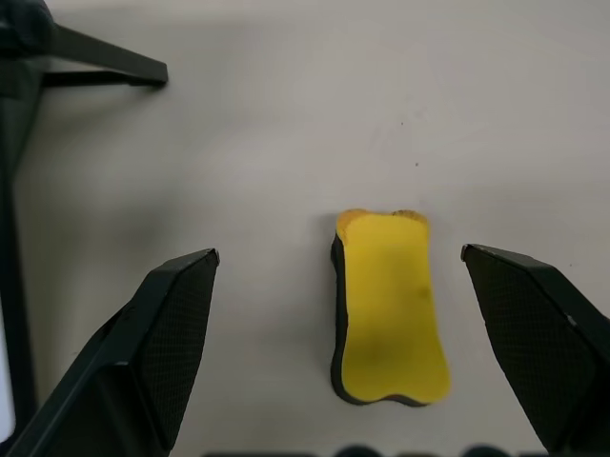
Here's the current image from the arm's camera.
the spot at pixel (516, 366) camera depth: 0.08 meters
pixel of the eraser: (388, 306)
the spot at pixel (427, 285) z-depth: 0.14 meters
